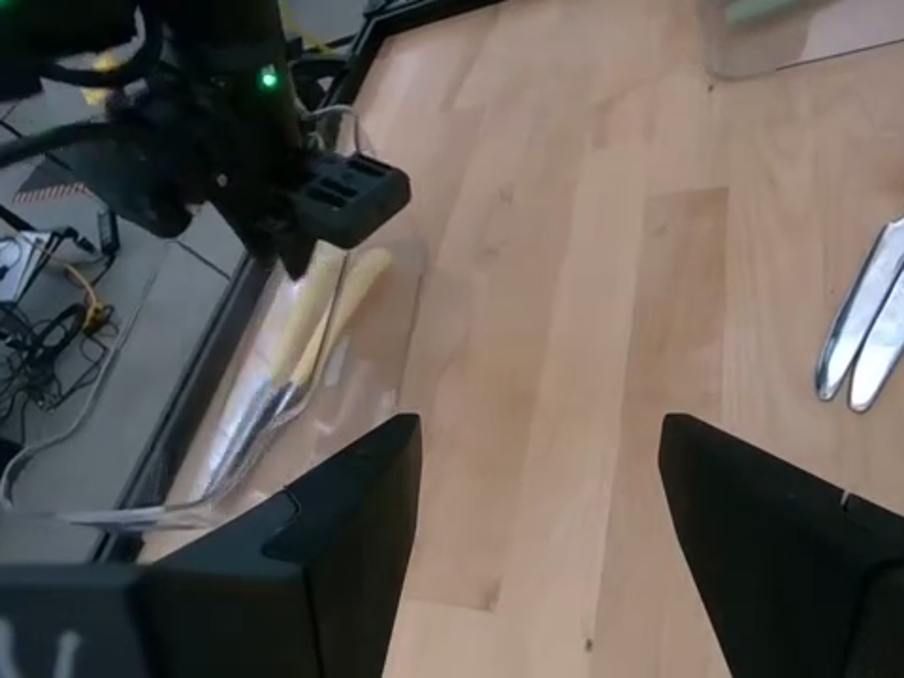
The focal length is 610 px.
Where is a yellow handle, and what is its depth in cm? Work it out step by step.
Position in the image: (375, 260)
Edges: (292, 380), (381, 250)
Size in the image = √((381 − 292)² + (380 − 250)²) = 158 px
True size ≈ 11.5 cm
Depth = focal length × true size ÷ size in the image = 610 × 11.5 ÷ 158 = 44.4 cm
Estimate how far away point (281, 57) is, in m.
0.286
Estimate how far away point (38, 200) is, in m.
3.154
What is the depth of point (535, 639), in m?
0.267
